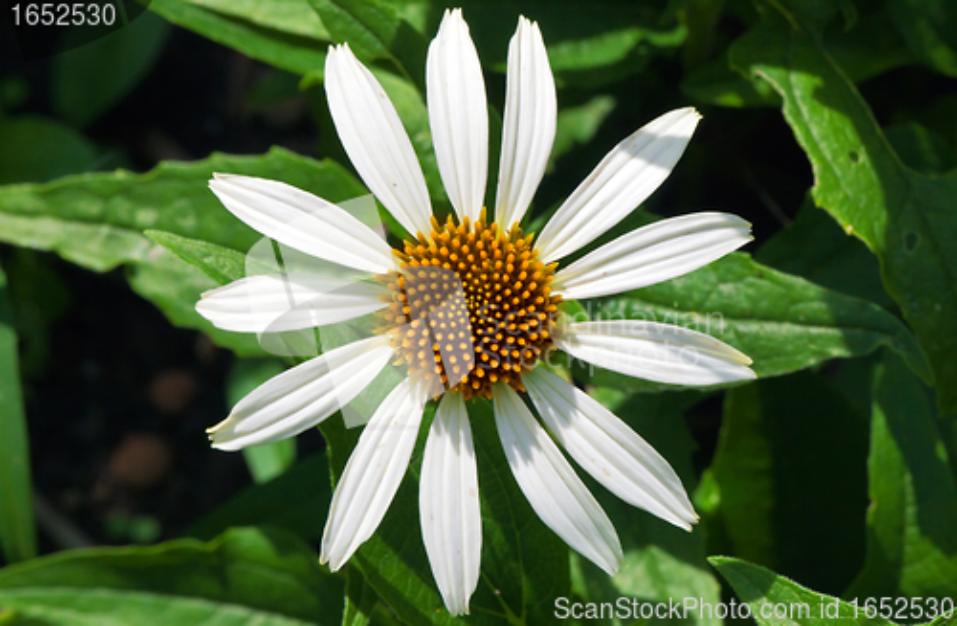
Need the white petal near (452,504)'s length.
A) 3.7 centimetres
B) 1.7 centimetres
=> A
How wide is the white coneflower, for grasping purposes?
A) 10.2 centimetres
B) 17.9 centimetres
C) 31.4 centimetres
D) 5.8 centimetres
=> A
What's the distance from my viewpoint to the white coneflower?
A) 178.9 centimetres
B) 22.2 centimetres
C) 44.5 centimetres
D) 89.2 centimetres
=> B
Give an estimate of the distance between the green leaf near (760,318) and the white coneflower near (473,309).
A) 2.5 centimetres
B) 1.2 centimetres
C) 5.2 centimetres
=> C
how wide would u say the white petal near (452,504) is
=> 1.0 centimetres
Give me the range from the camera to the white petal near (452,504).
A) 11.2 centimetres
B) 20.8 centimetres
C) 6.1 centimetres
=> B
